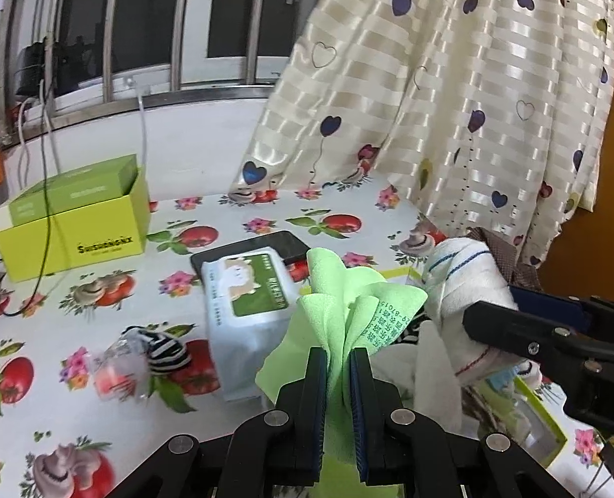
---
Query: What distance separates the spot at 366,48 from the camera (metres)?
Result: about 0.437 m
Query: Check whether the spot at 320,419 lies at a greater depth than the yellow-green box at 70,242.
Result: no
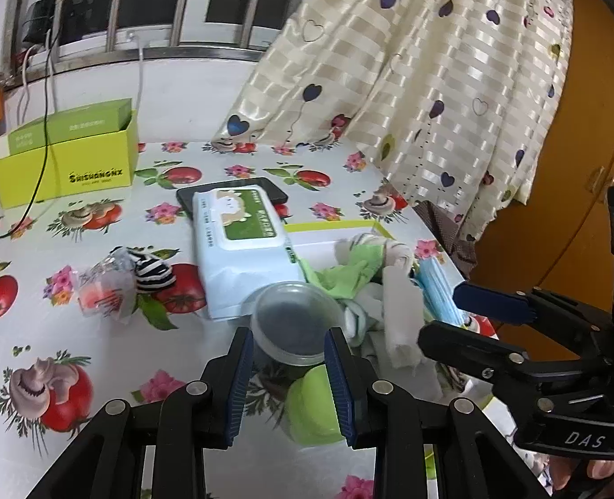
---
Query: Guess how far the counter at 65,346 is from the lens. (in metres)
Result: about 0.163 m
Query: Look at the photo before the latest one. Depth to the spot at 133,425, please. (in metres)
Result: about 0.206 m
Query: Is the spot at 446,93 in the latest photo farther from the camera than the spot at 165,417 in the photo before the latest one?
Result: yes
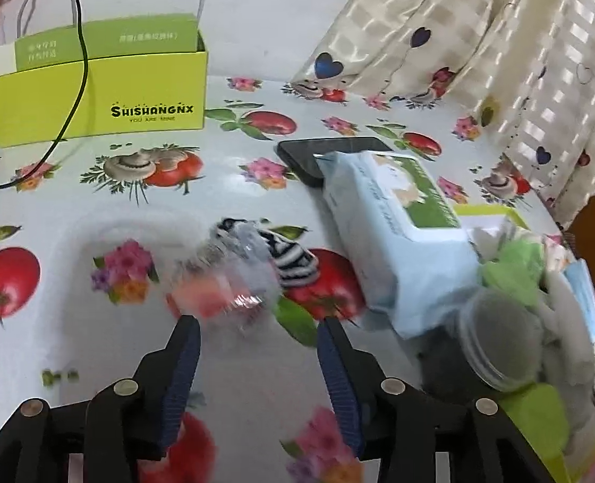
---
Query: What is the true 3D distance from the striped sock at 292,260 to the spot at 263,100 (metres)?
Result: about 0.327 m
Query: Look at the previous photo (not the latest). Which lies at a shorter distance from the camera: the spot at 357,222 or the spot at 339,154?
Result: the spot at 357,222
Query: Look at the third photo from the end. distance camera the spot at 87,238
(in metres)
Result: about 0.372 m
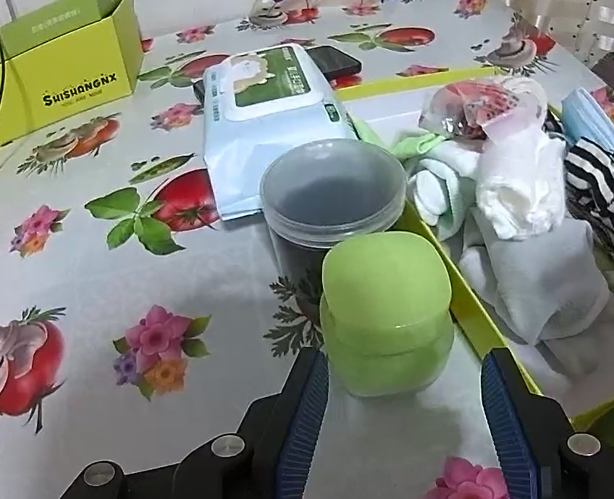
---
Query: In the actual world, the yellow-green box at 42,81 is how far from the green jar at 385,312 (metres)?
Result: about 0.466 m
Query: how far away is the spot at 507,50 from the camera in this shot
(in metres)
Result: about 0.416 m
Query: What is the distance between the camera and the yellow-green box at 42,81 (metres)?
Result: about 0.409 m
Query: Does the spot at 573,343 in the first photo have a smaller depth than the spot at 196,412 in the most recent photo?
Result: yes
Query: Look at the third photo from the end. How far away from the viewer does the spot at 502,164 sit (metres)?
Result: about 0.696 m
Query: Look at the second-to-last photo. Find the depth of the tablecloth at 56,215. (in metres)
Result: about 0.219 m
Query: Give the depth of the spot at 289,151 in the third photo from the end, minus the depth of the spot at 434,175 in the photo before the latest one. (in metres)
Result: 0.198 m
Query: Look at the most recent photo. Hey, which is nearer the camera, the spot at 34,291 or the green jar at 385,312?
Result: the green jar at 385,312
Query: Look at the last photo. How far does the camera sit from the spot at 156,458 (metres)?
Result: about 0.184 m
